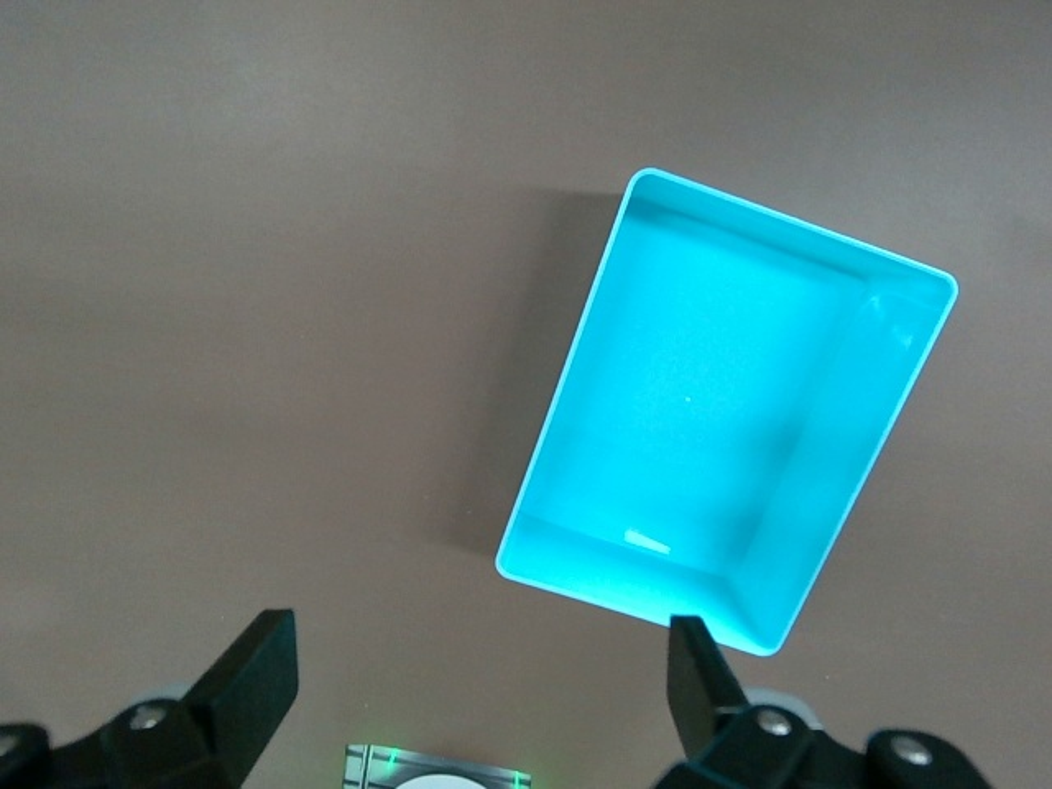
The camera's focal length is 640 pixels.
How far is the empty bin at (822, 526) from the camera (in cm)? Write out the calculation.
Physical span ≈ 25.1 cm
Opposite edges: (564, 367), (867, 475)
Span in pixels = √((867 - 564)² + (475 - 367)²) = 322 px
Depth = focal length · physical span / span in pixels = 640 · 25.1 / 322 = 49.9 cm
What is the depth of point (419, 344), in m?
0.556
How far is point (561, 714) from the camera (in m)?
0.650
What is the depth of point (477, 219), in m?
0.528
